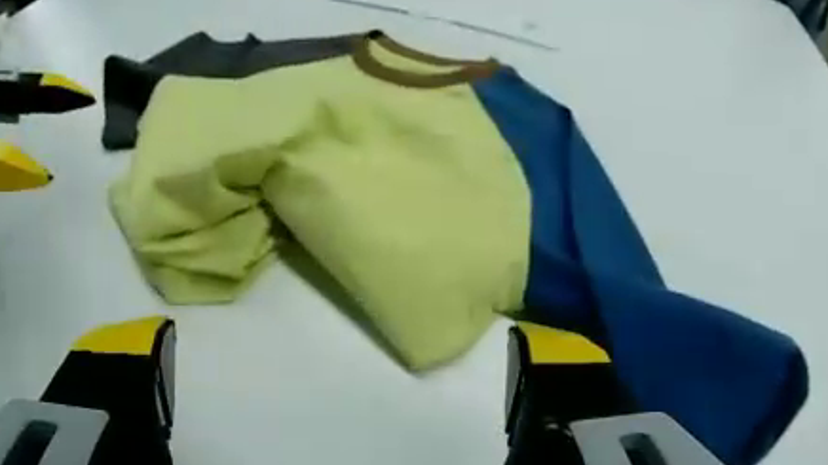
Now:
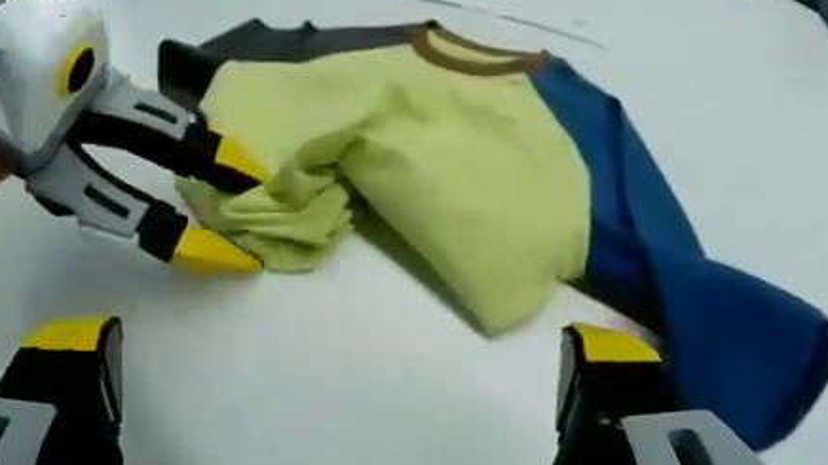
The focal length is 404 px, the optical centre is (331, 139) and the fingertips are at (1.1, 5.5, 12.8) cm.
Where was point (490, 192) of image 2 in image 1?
[418, 219]
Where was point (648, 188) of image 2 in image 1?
[598, 207]
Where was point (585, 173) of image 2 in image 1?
[527, 193]
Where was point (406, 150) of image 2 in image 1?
[331, 175]
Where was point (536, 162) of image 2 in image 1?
[473, 182]
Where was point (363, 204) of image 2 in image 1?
[286, 231]
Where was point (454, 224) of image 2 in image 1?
[379, 255]
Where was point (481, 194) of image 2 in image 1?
[407, 222]
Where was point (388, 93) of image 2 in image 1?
[318, 111]
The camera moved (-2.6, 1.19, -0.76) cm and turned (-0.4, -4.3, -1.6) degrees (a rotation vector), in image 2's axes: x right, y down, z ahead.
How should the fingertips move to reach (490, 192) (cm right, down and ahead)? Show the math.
Match in image 1: (418, 219)
Lens distortion: too large to triangulate
Depth ≈ 19.3 cm
Right of the camera ≈ 8.1 cm
Down from the camera ≈ 2.7 cm
Offset = (right, down, depth) − fingertips = (8.1, 2.7, 19.3) − (1.1, 5.5, 12.8) = (7.0, -2.8, 6.5) cm
Between the fingers? no
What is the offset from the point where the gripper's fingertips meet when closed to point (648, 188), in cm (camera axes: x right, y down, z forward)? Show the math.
Match in image 1: (598, 207)
Lens distortion: noticeable, but triangulation still works here
Corrected for the turn = (598, 207) rotated by (0.4, 4.3, 1.6) degrees = (641, 216)
Disparity in y = 216 − 188 = 28 px
Pixels from centre = 216 − 139 = 77 px
Depth = (focal length × move down − pixels from centre × move ahead) / disparity = (404 × 1.19 − 77 × (-0.76)) / 28 = (480.76 − (-58.52)) / 28 = 539.28 / 28 = 19.3 cm
Right of the camera ≈ 19.7 cm
Down from the camera ≈ 3.1 cm
Offset = (right, down, depth) − fingertips = (19.7, 3.1, 19.3) − (1.1, 5.5, 12.8) = (18.6, -2.4, 6.5) cm
Between the fingers? no
